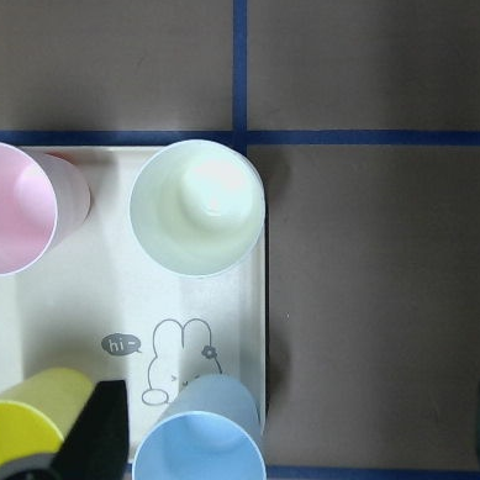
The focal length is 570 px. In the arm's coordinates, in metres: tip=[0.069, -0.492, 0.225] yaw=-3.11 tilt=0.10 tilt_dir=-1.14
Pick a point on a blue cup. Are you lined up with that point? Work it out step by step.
Blue cup: pixel (199, 443)
Spot straight below the gripper: (298, 260)
Gap right in the picture ~ -0.073 m
Gap up in the picture ~ -0.129 m
Picture right, in the arm's axes = (cos(yaw), sin(yaw)) = (cos(-3.11), sin(-3.11)) = (-1.000, -0.032)
Picture up, in the arm's axes = (-sin(yaw), cos(yaw)) = (0.032, -1.000)
Move = gap right * picture right + gap up * picture up = -0.073 * (-1.000, -0.032) + (-0.129) * (0.032, -1.000) = (0.069, 0.131) m
Goal = tip + move = (0.069, -0.492) + (0.069, 0.131) = (0.138, -0.361) m
Length of the move = sqrt(0.069**2 + 0.131**2) = 0.148 m
Lined up (within 0.02 m)? 0.148 >= 0.02, so no
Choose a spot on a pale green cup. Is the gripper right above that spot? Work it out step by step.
Pale green cup: pixel (196, 206)
Spot straight below the gripper: (298, 260)
Gap right in the picture ~ -0.070 m
Gap up in the picture ~ 0.040 m
Picture right, in the arm's axes = (cos(yaw), sin(yaw)) = (cos(-3.11), sin(-3.11)) = (-1.000, -0.032)
Picture up, in the arm's axes = (-sin(yaw), cos(yaw)) = (0.032, -1.000)
Move = gap right * picture right + gap up * picture up = -0.070 * (-1.000, -0.032) + 0.040 * (0.032, -1.000) = (0.071, -0.038) m
Goal = tip + move = (0.069, -0.492) + (0.071, -0.038) = (0.140, -0.530) m
Length of the move = sqrt(0.071**2 + (-0.038)**2) = 0.081 m
Lined up (within 0.02 m)? 0.081 >= 0.02, so no
